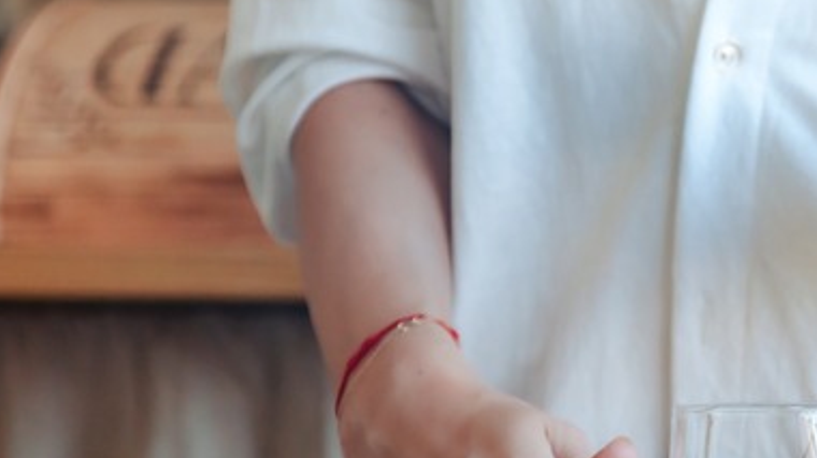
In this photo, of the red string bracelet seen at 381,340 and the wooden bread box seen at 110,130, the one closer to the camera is the red string bracelet.
